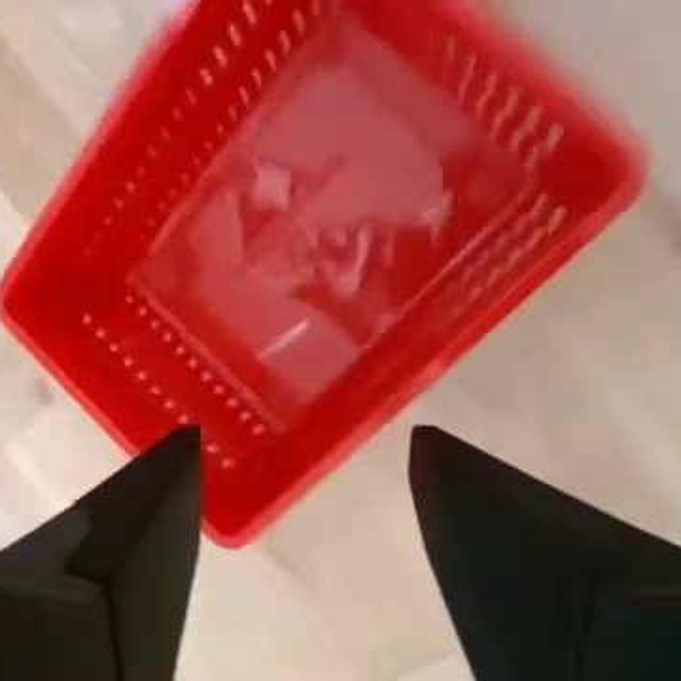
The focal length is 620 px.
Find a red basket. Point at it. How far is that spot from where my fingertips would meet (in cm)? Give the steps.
Where the fingertips would meet: pixel (307, 453), depth ≈ 11.0 cm
Red basket: pixel (349, 173), depth ≈ 21.4 cm
Forward = object depth − fingertip depth = 21.4 − 11.0 = 10.4 cm
Right of the fingertips ≈ 2.4 cm
Down from the fingertips ≈ -8.0 cm
Total distance = √(forward² + right² + down²) = √(10.4² + 2.4² + (-8.0)²) = 13.3 cm
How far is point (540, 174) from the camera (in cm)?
18.7
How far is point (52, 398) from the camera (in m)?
0.290
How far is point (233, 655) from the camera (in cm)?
29.1
